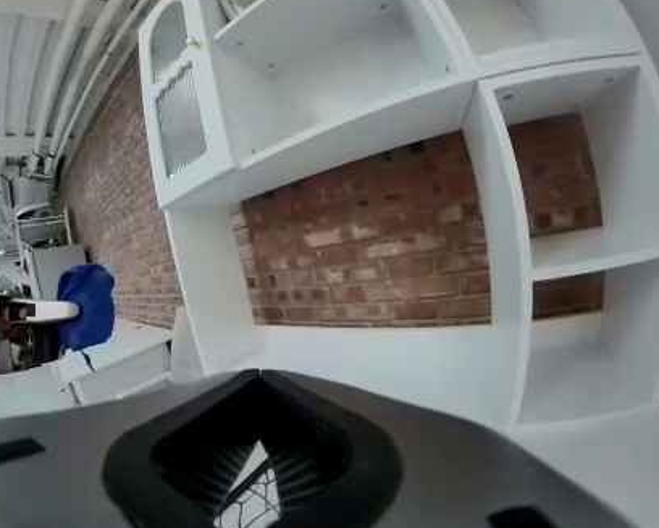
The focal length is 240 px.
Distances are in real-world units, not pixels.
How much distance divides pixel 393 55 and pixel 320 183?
15.16 inches

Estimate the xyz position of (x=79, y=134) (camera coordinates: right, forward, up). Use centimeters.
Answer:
(-238.1, 138.1, 128.3)

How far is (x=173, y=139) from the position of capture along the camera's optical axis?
1.521 feet

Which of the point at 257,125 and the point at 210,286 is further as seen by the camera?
the point at 210,286

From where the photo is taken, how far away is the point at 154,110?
464mm

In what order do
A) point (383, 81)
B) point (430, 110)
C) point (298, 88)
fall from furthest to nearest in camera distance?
point (298, 88) → point (383, 81) → point (430, 110)

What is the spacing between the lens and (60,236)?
1.69m

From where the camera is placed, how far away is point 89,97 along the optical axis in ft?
3.66

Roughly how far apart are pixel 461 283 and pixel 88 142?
9.023 feet

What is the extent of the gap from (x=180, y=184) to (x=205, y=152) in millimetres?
117

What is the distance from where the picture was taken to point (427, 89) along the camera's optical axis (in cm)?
28.4

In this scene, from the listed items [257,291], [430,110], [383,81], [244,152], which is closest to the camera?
[430,110]

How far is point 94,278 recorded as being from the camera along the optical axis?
252mm

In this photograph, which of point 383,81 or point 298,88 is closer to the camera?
point 383,81

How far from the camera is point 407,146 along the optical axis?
58.8 cm

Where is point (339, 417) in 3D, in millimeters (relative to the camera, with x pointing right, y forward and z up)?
(5, 75, -50)

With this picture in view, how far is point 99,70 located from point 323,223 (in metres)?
1.84

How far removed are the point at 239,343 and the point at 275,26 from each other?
88.6 centimetres

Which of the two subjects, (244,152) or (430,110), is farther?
(244,152)

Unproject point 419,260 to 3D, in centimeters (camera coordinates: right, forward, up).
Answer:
(23.3, 64.3, 0.7)

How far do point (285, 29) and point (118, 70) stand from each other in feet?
5.49

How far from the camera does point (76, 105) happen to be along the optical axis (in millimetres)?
1006

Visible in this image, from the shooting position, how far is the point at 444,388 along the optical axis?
0.48 meters
